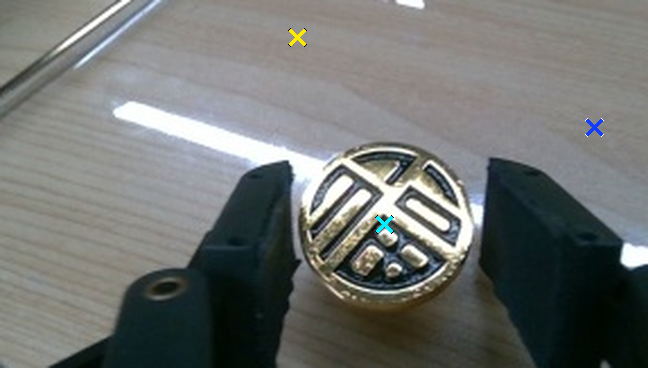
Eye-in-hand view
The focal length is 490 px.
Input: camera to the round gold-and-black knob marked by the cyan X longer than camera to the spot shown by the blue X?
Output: no
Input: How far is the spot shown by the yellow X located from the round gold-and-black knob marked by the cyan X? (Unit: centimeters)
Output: 9.1
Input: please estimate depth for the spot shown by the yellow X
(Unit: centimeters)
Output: 15.4
